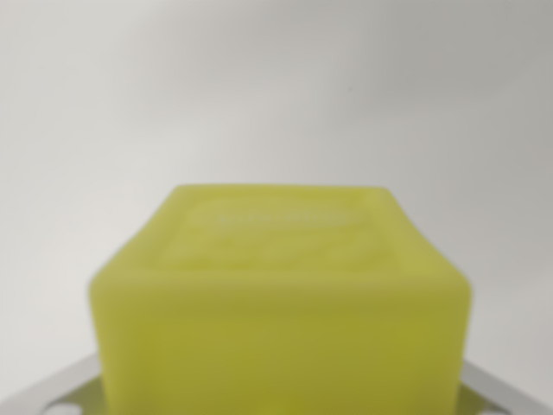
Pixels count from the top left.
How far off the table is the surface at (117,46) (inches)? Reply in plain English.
It's 0.0 inches up.
